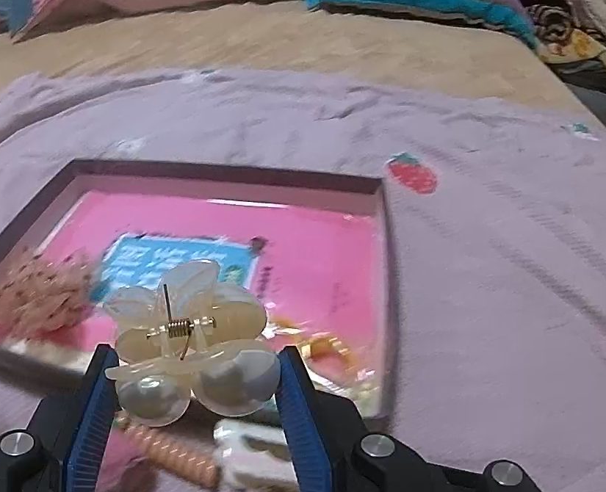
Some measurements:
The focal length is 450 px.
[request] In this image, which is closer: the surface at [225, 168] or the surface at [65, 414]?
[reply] the surface at [65, 414]
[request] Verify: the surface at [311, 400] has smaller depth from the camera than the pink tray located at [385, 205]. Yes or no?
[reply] Yes
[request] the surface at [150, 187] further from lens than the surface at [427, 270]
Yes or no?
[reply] Yes
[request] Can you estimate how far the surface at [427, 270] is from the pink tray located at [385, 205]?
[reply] ~62 millimetres
